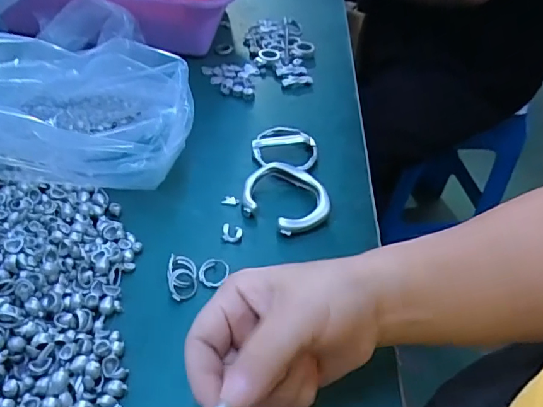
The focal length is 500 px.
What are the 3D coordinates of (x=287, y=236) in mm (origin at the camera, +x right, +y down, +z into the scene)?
(12, 26, 389)

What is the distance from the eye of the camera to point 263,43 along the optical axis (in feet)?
1.932

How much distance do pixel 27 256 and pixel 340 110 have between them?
32.7 cm

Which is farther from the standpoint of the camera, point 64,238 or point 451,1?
point 451,1

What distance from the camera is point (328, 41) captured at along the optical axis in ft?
2.033

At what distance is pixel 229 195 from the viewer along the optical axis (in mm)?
414

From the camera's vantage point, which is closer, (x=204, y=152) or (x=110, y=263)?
(x=110, y=263)

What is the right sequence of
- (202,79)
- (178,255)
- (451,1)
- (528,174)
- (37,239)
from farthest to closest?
(528,174), (451,1), (202,79), (178,255), (37,239)

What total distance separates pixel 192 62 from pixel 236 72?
53 millimetres

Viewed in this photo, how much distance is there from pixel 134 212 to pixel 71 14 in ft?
0.772

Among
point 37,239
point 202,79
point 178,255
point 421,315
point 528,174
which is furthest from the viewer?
point 528,174

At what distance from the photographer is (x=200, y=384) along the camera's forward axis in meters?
0.233

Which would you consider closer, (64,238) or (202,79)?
(64,238)

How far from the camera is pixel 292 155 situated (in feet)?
1.490

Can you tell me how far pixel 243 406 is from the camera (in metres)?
0.222

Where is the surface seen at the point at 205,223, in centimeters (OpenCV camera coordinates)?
(-5.2, 1.6, 39.3)

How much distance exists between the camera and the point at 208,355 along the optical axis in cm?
24.2

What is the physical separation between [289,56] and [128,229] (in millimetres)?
304

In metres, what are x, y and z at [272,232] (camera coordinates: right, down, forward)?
(0.000, 0.023, 0.394)

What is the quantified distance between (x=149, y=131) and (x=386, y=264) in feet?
0.659

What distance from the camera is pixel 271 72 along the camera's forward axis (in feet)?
1.816

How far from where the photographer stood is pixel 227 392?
22.3cm

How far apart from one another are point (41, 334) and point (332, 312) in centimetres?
17.3
